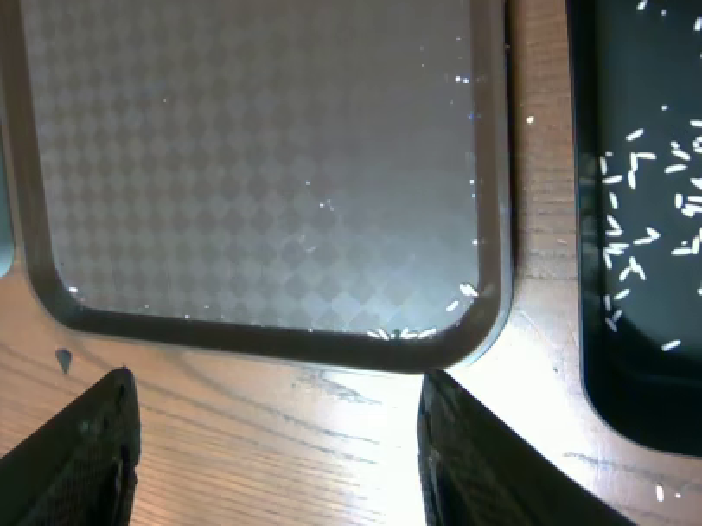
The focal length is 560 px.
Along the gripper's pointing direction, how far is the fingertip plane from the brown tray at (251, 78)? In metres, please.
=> 0.22 m
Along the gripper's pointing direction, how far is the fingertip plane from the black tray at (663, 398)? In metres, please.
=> 0.10 m
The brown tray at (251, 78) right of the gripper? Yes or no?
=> No
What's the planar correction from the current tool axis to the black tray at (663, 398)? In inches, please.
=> Right by 6 in, down by 3 in
